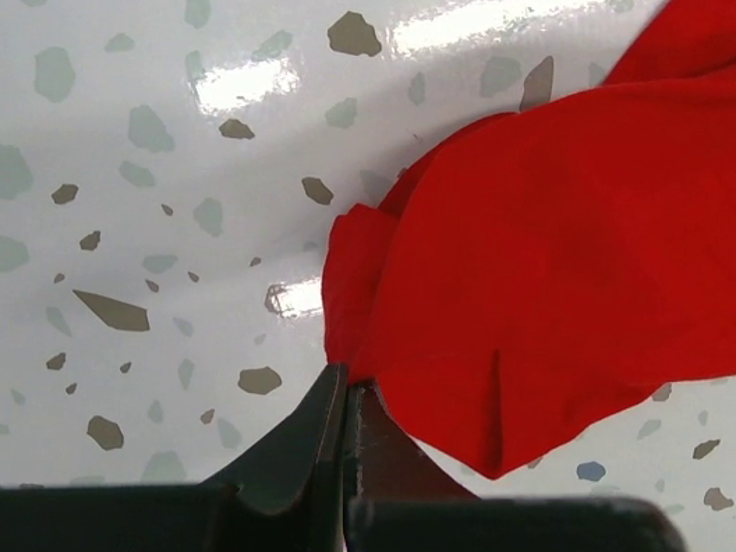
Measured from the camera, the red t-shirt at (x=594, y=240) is 0.22 m away.
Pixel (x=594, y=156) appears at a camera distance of 0.21 m.
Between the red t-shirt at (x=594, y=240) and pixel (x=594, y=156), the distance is 0.03 m.
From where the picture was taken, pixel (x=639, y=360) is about 0.24 m away.
